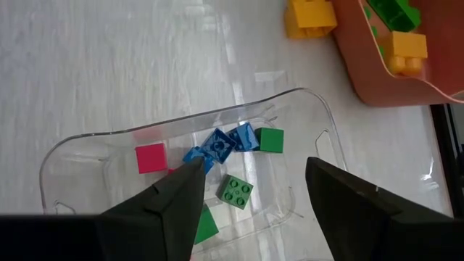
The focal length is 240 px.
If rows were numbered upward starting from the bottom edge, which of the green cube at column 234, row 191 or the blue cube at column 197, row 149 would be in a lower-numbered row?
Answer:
the green cube
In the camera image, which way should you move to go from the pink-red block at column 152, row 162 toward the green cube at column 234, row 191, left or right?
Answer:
right
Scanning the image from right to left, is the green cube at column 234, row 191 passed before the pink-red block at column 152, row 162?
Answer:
yes
